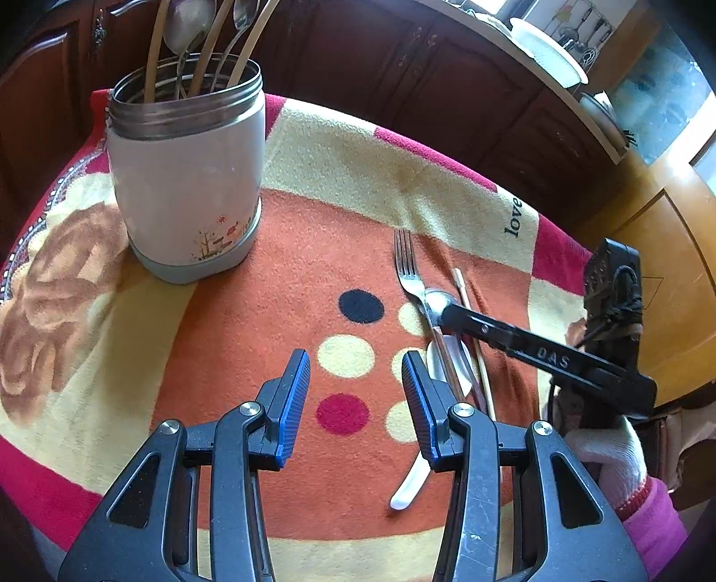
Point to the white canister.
(188, 178)
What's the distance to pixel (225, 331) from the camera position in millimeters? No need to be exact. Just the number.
167
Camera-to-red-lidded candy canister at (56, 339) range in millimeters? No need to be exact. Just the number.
no red-lidded candy canister in this image
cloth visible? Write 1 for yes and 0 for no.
1
